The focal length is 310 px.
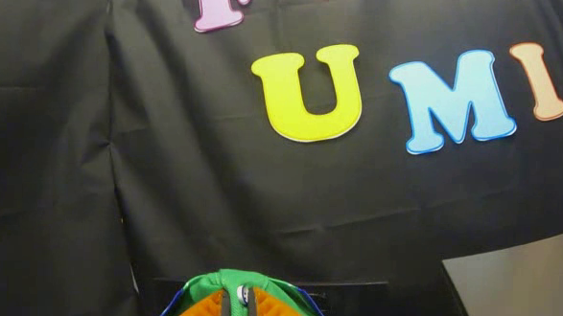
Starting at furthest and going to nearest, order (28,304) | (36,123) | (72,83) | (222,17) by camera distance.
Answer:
(222,17)
(72,83)
(36,123)
(28,304)

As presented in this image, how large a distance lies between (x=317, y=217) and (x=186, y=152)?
429 millimetres

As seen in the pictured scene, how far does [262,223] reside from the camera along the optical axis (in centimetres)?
86.7

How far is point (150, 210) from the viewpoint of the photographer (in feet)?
2.703

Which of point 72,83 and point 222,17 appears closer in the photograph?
point 72,83

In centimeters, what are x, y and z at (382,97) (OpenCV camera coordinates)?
(29.9, -20.3, 87.7)

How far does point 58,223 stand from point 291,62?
84.6cm

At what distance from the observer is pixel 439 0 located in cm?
83.1

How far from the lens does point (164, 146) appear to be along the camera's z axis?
85.6 cm

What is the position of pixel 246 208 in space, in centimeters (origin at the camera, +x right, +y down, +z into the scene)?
(-9.6, 16.3, 87.4)

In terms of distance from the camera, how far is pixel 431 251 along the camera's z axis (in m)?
0.809

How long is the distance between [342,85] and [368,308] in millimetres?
715

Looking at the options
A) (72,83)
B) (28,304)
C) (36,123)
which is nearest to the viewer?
(28,304)

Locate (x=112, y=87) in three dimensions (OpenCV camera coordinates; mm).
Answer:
(-522, -257, 860)

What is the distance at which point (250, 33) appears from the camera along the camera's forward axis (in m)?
0.933

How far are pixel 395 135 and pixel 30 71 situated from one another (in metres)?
1.062

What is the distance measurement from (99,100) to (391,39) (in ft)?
3.029

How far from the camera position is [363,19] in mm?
892

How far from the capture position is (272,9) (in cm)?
93.3

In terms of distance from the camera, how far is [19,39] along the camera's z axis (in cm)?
59.9

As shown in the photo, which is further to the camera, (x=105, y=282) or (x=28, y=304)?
(x=105, y=282)

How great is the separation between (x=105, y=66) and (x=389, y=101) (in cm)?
89.6

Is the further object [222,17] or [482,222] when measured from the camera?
[222,17]
